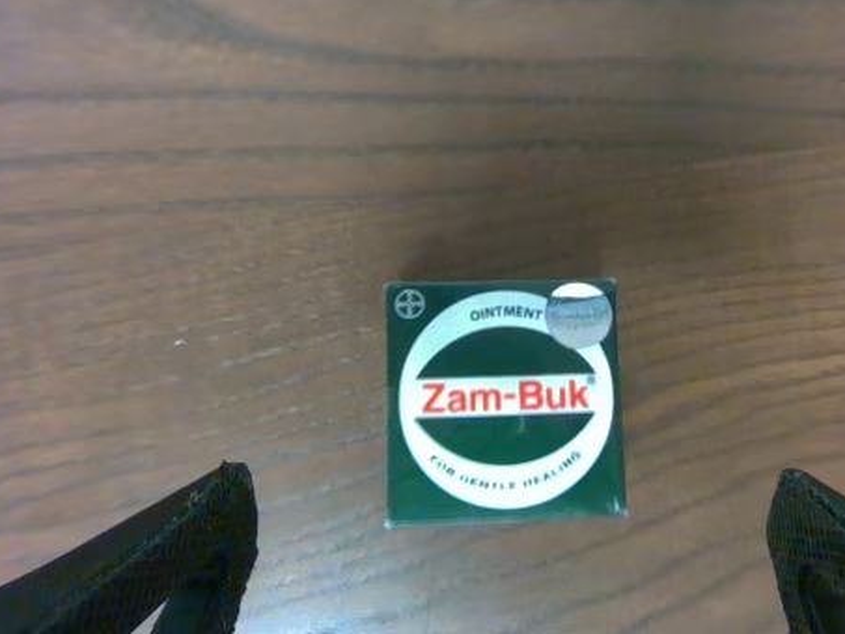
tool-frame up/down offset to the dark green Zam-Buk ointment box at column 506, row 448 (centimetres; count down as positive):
3
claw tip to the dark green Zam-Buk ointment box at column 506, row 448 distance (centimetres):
6
